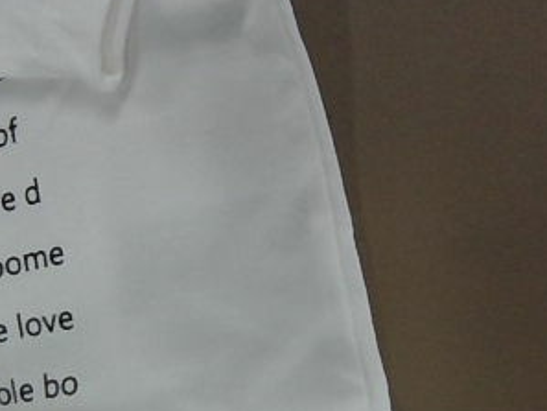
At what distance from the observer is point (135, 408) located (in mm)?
280

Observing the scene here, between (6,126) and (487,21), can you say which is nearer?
(487,21)

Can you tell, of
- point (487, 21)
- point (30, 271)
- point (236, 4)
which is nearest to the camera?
point (487, 21)

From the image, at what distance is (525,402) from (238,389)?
0.088 m

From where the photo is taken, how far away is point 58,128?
0.292m

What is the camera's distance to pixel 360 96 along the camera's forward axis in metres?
0.262

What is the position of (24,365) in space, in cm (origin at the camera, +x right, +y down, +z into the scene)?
(-8.7, 5.6, 29.1)

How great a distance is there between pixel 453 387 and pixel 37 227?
0.489ft

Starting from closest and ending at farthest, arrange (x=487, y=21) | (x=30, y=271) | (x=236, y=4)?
(x=487, y=21) → (x=236, y=4) → (x=30, y=271)

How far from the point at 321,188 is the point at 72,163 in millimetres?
87

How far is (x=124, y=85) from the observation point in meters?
0.285

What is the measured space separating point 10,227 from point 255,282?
0.300 ft

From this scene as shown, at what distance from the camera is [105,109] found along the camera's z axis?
28.7 centimetres

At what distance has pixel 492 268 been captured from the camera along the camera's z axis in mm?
249

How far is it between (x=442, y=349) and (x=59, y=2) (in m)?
0.170

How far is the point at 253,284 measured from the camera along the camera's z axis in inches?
10.65

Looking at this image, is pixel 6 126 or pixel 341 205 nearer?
pixel 341 205

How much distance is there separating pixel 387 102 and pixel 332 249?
0.047m

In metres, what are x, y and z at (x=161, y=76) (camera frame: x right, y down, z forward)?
(-0.037, -0.042, 0.281)

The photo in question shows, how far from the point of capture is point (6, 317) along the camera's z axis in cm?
29.4

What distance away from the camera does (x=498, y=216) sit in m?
0.249

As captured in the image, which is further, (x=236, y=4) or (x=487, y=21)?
(x=236, y=4)

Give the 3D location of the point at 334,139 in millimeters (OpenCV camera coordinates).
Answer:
(19, -20, 264)
